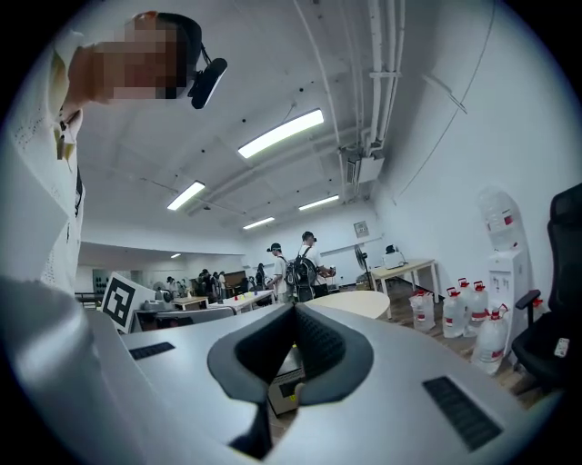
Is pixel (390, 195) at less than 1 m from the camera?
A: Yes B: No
B

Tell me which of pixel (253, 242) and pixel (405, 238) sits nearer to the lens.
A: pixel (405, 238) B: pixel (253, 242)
A

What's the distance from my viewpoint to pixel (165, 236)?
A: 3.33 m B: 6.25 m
A

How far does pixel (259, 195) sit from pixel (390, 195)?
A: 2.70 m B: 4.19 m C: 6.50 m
B

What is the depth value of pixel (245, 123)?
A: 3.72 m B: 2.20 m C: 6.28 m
B

